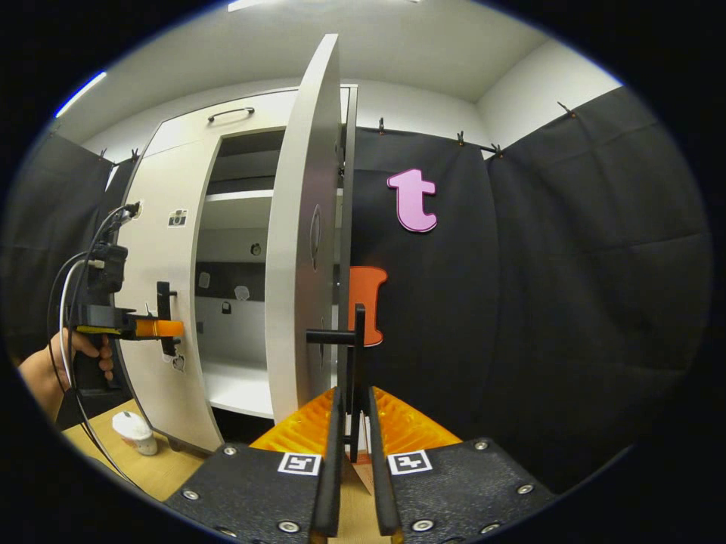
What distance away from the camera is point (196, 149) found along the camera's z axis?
0.37 m

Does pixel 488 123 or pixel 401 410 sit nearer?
pixel 401 410

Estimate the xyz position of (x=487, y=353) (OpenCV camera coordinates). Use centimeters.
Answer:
(53.5, 38.7, 88.5)

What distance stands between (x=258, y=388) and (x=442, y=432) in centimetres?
58.5

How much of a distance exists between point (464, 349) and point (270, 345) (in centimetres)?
95.9

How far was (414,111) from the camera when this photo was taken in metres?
1.17

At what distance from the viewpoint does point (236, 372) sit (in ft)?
1.93

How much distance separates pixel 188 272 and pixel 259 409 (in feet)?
1.16

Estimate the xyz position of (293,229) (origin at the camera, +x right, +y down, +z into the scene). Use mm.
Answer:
(-34, -24, 114)

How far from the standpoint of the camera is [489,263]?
0.93m

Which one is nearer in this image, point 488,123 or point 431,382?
point 431,382

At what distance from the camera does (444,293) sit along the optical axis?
0.91m

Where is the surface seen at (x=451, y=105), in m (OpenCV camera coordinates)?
(0.641, -1.327, 1.231)

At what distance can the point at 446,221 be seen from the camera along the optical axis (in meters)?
0.94

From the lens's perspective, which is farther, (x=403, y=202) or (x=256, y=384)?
(x=403, y=202)

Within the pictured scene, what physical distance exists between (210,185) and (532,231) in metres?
1.23

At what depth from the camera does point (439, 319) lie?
899 millimetres

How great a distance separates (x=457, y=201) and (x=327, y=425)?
1.05 meters

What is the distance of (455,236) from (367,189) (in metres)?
0.42

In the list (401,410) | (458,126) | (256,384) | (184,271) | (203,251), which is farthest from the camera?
(458,126)

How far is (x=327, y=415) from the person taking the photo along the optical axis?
103mm

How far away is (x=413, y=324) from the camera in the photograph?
0.90 meters

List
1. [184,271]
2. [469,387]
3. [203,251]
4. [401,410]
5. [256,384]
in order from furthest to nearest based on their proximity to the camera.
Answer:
[469,387]
[203,251]
[256,384]
[184,271]
[401,410]
